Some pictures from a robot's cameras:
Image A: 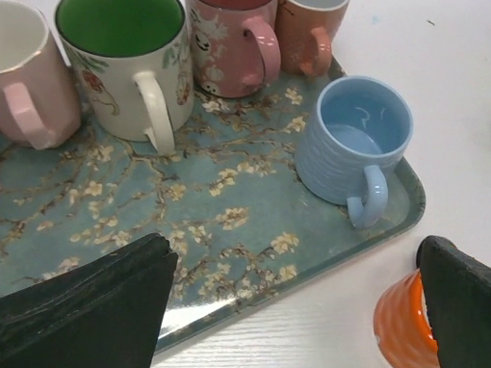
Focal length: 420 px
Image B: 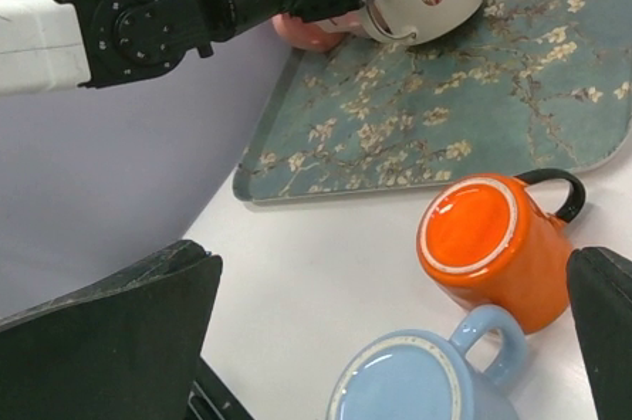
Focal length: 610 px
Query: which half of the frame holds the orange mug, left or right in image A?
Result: right
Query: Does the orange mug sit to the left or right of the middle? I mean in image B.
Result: right
